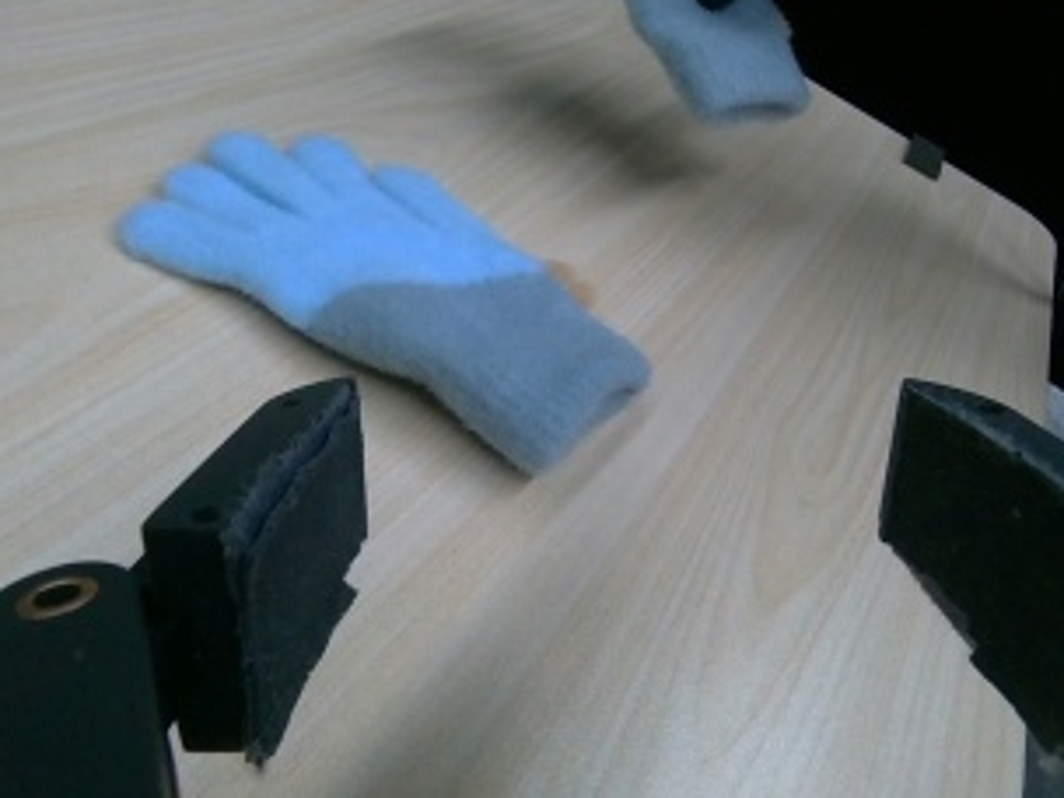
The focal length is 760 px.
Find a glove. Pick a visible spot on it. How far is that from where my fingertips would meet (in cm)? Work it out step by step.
Where the fingertips would meet: pixel (625, 428), depth: about 11.4 cm
Glove: pixel (344, 243), depth: about 19.6 cm
Ahead = object depth - fingertip depth = 19.6 - 11.4 = 8.2 cm
Right of the fingertips: about -6.5 cm
Down from the fingertips: about -4.2 cm
Straight-line distance = sqrt(ahead^2 + right^2 + down^2) = sqrt(8.2^2 + (-6.5)^2 + (-4.2)^2) = 11.3 cm
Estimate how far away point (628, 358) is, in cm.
19.7
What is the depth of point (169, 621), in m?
0.066
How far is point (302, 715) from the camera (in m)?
0.130
